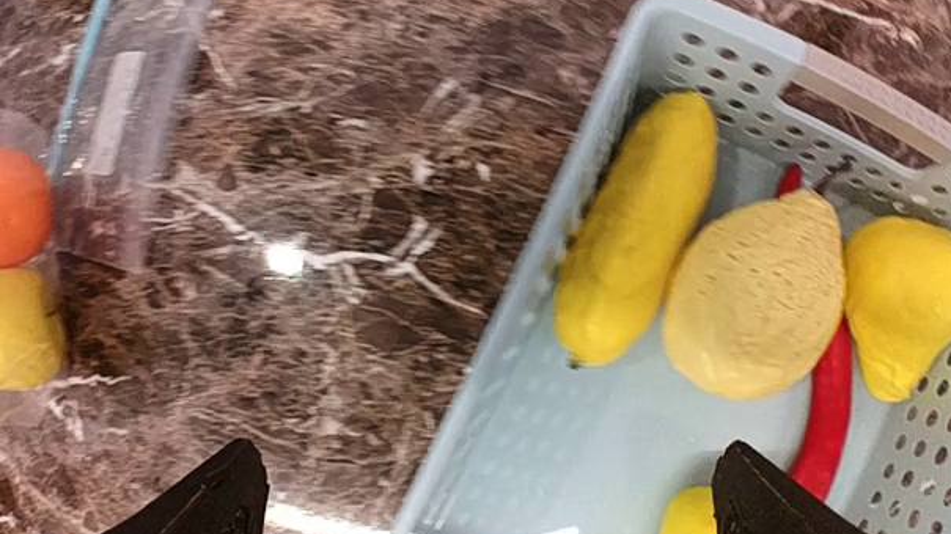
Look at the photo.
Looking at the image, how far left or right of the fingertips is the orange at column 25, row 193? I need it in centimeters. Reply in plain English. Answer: The arm's lateral step to align the jaws with the orange at column 25, row 193 is 27.2 cm to the left.
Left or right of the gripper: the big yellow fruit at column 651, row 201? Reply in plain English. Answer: The side of the gripper that the big yellow fruit at column 651, row 201 is on is the right.
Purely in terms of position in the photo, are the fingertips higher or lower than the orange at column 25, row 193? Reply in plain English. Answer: The fingertips are lower in the photo.
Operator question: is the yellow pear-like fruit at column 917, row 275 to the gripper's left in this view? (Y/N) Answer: N
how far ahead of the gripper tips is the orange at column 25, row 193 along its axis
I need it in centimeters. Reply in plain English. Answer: Projected onto the approach axis, the distance from the fingertips to the orange at column 25, row 193 comes to 15.2 cm.
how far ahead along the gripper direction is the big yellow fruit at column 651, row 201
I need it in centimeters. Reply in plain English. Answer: Measured along the approach axis, the fingertips are short of the big yellow fruit at column 651, row 201 by 12.0 cm.
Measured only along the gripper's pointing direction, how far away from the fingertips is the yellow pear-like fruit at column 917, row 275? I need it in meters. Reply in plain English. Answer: The yellow pear-like fruit at column 917, row 275 lies ahead of the gripper tips, along the gripper axis, by 0.079 m.
